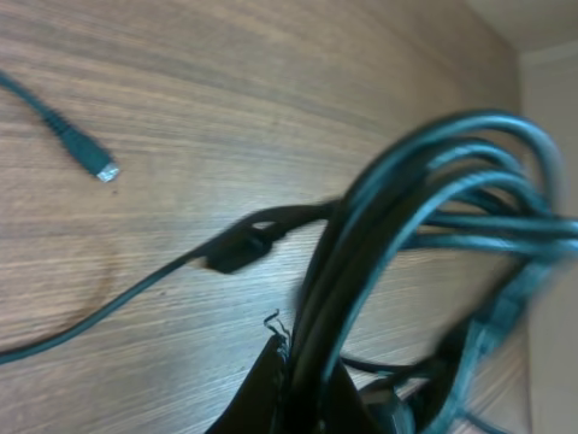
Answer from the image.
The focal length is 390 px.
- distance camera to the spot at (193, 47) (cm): 27
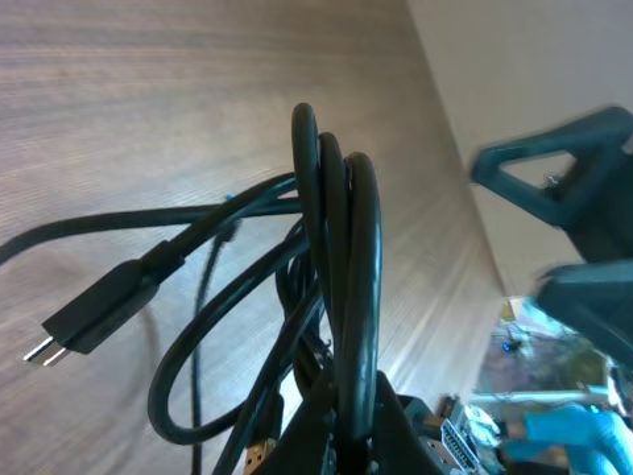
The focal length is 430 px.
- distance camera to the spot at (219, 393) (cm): 32
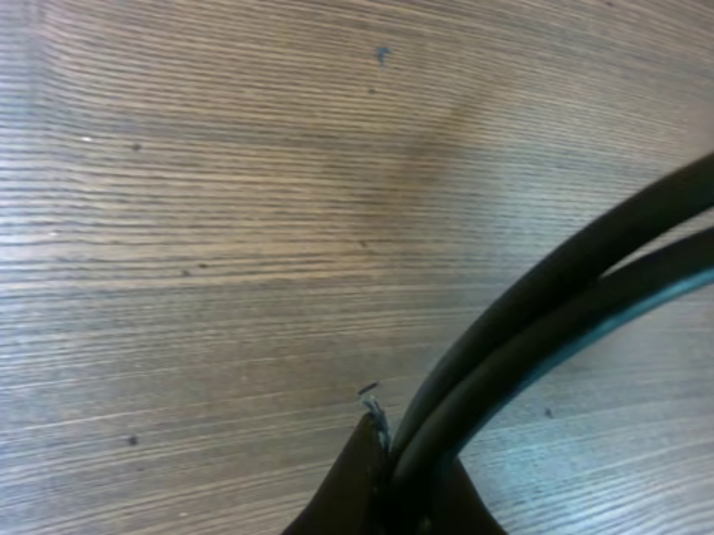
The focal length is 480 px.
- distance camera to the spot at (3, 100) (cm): 16
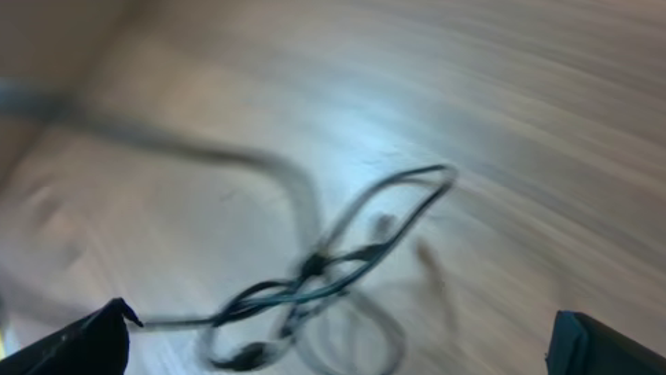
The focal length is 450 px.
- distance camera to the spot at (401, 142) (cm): 48
